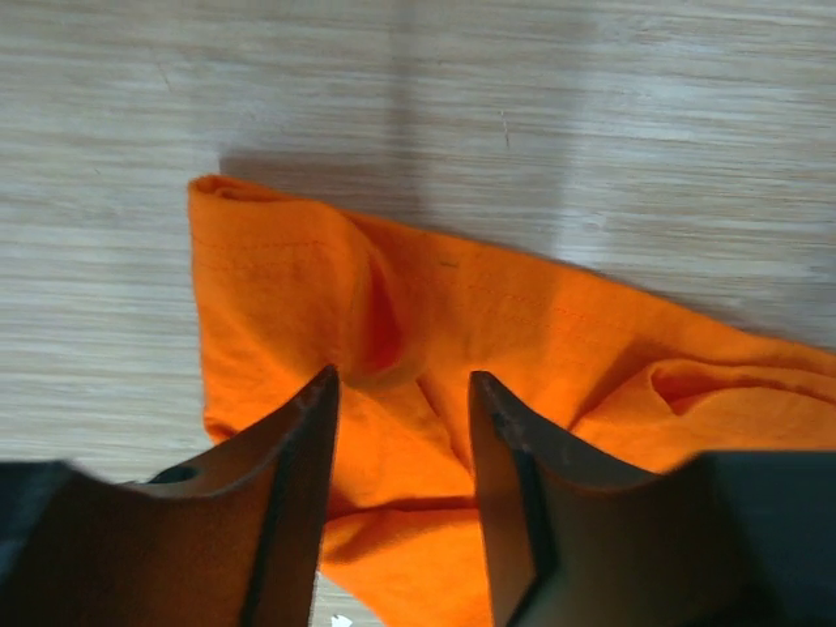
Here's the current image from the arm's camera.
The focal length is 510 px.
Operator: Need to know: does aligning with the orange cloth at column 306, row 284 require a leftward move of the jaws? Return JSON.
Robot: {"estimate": true}
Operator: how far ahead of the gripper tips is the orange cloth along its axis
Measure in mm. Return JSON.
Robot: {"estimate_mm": 13}
